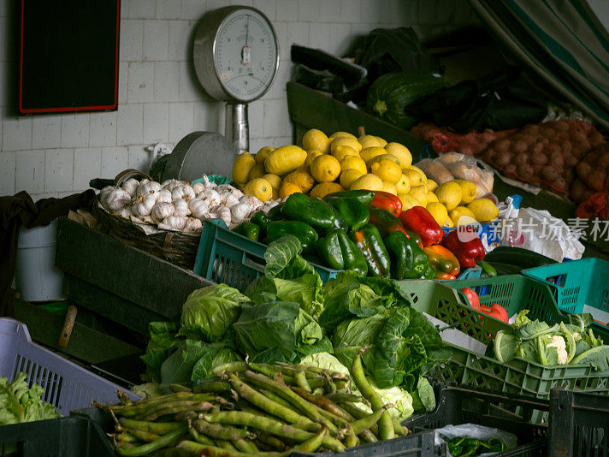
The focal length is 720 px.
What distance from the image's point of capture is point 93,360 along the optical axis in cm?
364

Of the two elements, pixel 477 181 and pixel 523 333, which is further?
pixel 477 181

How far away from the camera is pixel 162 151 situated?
526 cm

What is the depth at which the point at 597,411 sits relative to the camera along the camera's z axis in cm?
194

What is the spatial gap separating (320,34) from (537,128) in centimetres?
200

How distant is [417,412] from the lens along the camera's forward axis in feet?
7.29

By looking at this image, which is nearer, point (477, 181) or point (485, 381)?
point (485, 381)

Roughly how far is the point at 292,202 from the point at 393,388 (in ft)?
3.62

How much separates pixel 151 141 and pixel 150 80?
44cm

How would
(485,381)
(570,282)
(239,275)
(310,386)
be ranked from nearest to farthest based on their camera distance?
(310,386) < (485,381) < (239,275) < (570,282)

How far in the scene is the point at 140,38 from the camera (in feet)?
16.7

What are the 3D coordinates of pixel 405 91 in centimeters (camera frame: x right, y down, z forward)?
(84, -113, 594)

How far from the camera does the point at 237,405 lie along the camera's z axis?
177 centimetres

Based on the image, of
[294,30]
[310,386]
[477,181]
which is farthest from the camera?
[294,30]

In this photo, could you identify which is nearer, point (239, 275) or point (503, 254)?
point (239, 275)

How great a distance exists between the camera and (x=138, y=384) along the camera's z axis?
2598 mm

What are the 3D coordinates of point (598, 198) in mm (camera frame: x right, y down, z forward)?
(2164, -217, 5297)

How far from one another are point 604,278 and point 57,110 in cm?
342

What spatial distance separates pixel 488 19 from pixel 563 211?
165 cm

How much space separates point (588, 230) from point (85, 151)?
3735 mm

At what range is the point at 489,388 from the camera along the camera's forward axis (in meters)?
2.46

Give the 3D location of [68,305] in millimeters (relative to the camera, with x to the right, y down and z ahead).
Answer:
(-1235, 406, 3770)

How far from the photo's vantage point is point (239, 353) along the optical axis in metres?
2.26
